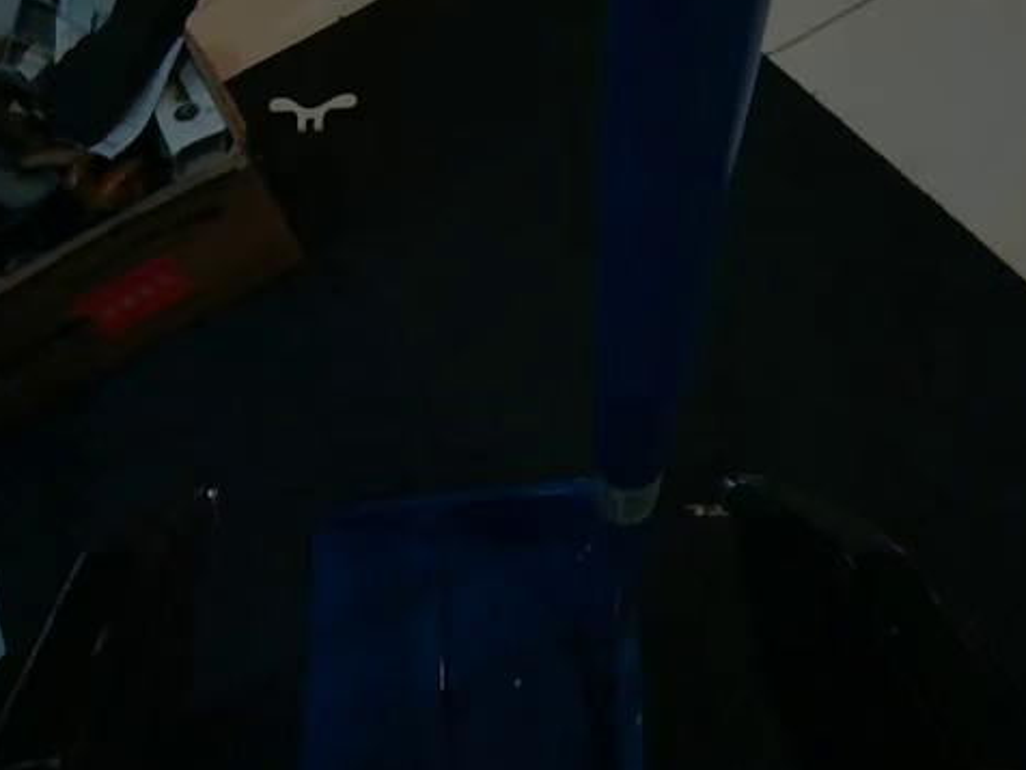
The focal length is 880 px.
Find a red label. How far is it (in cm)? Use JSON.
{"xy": [145, 292], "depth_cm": 76.5}
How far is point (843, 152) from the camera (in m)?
0.809
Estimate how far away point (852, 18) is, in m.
0.915
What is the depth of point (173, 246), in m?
0.739
